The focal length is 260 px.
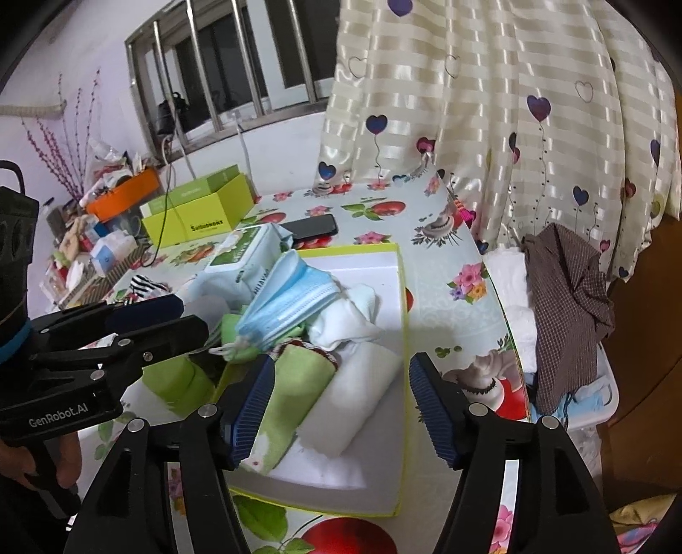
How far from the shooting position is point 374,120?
439 mm

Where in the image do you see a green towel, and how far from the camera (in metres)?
[294, 384], 0.187 metres

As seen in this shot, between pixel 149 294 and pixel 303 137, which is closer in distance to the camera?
pixel 149 294

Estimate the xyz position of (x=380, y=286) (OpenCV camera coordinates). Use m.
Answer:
(0.047, -0.004, 0.304)

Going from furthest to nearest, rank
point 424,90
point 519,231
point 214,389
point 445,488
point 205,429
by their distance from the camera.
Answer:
point 519,231
point 424,90
point 214,389
point 445,488
point 205,429

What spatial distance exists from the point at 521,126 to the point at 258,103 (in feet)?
2.05

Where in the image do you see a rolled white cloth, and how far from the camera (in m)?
(354, 401), 0.179 m

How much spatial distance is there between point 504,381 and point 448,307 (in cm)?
10.2

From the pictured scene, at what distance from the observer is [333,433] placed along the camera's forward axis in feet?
0.53

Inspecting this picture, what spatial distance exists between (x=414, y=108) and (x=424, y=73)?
0.268ft

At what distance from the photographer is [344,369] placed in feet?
0.66

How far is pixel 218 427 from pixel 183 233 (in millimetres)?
602

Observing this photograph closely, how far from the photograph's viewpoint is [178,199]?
479 mm

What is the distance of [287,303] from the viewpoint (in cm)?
19.5

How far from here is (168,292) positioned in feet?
1.21

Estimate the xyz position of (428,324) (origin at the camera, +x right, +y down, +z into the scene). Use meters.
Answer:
(0.088, 0.035, 0.251)

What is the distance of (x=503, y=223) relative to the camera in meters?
0.55

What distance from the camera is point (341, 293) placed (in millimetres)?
232

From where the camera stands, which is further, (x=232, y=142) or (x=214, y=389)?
(x=232, y=142)
